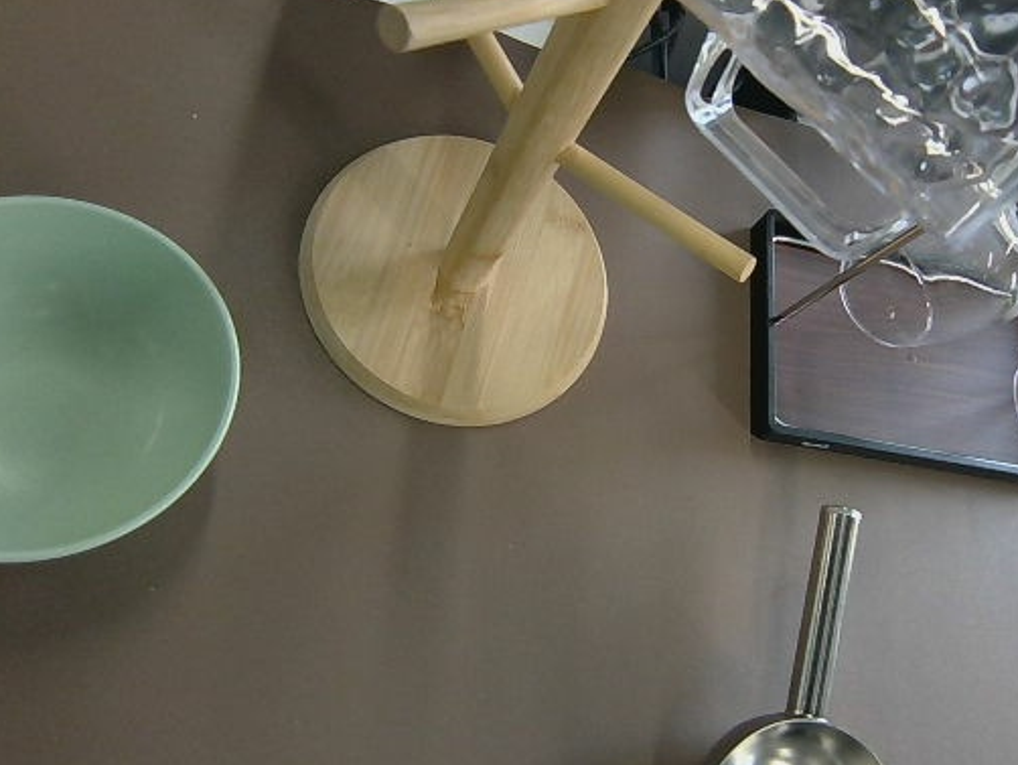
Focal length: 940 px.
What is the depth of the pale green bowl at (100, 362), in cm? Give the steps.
True size ≈ 12.7 cm
Edges: (98, 207), (98, 544)
Apparent size = 544 - 207 = 337 px
Depth = focal length * true size / apparent size = 940 * 12.7 / 337 = 35.4 cm
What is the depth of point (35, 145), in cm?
40.8
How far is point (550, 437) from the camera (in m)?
0.452
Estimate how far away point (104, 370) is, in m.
0.375
